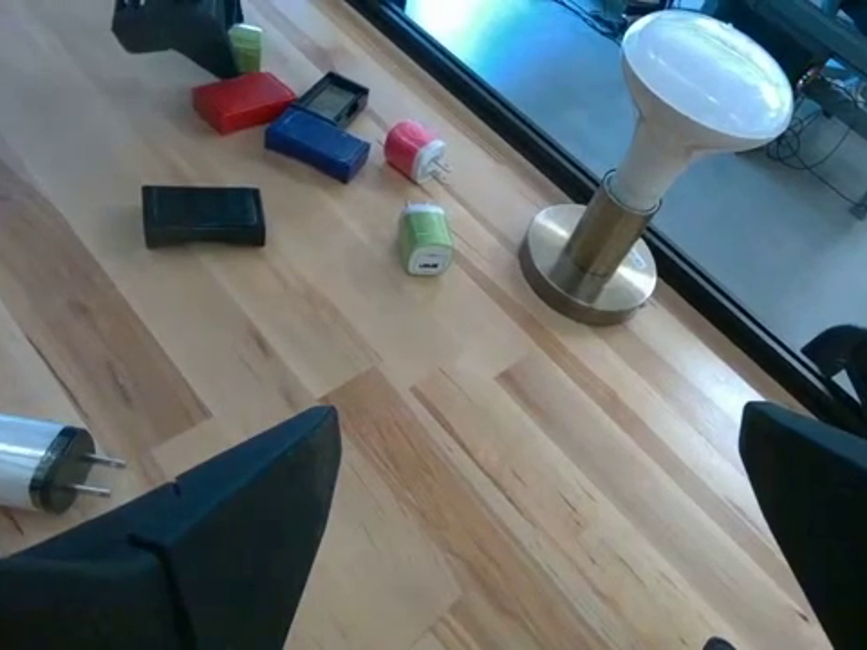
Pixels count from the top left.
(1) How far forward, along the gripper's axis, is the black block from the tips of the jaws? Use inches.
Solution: 9.0
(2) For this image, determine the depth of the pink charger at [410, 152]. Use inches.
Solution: 16.1
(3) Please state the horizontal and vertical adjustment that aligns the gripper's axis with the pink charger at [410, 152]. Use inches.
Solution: left: 2.9, then up: 1.0
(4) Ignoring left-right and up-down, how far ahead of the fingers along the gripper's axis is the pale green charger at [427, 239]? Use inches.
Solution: 10.1
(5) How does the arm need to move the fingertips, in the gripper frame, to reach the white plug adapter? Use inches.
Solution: left: 7.3, then down: 2.5, then forward: 3.2
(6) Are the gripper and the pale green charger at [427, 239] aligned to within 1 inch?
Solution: No.
